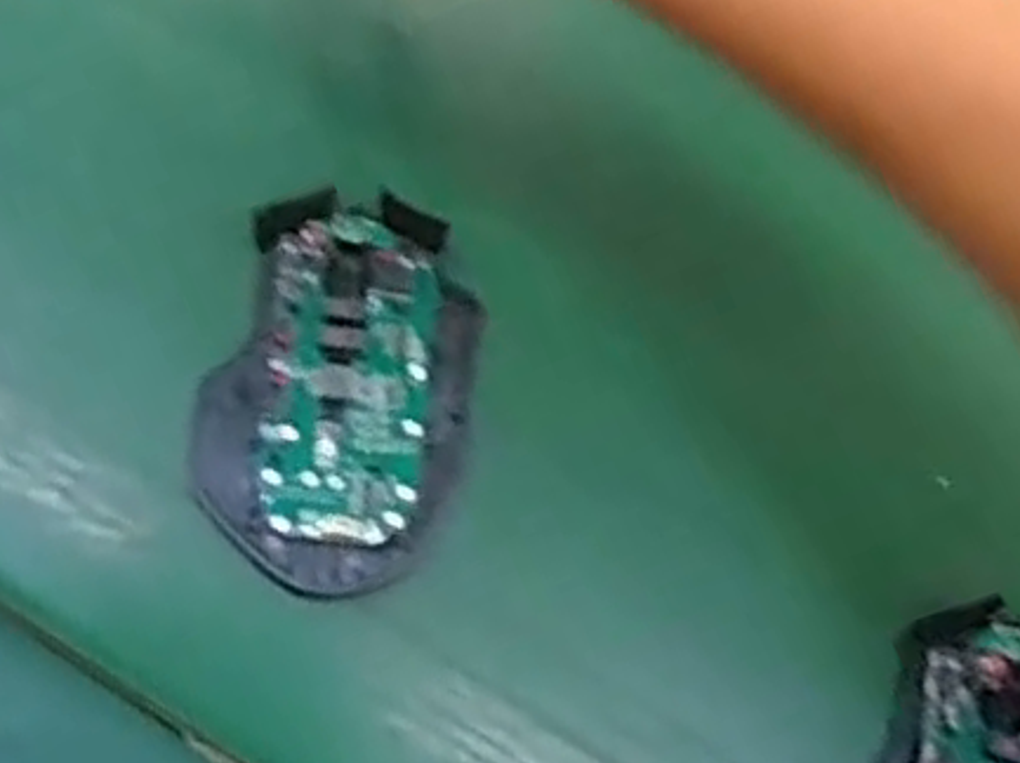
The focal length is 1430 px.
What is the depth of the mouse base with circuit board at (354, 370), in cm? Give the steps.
Opposite edges: (404, 202), (277, 585)
True span ≈ 11.5 cm
Apparent span = sqrt((404 - 277)^2 + (585 - 202)^2) = 404 px
Distance = focal length * true span / apparent span = 1430 * 11.5 / 404 = 40.7 cm
